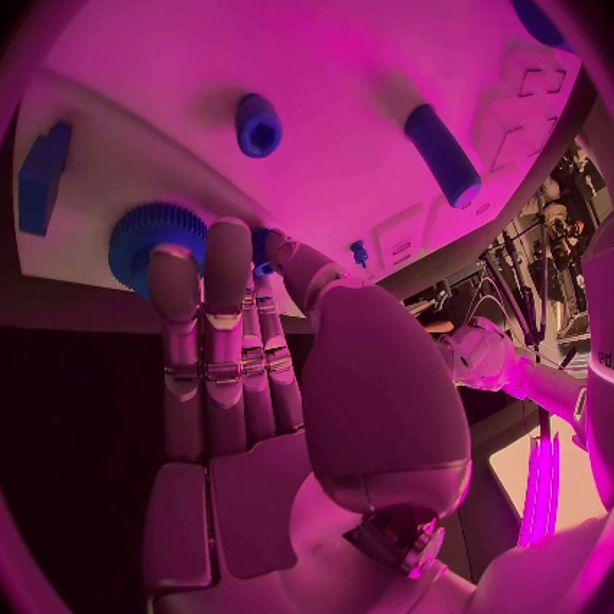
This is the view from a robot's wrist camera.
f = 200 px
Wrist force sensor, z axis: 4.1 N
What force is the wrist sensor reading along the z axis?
The wrist sensor reads 4.1 N along the z axis.

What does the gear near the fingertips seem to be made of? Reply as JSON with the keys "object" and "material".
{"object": "gear", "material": "plastic"}

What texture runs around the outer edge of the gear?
Fine, evenly spaced teeth

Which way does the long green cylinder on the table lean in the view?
The long cylinder is blue, not green, and it slants from upper left to lower right.

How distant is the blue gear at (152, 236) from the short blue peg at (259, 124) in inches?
2.7 inches

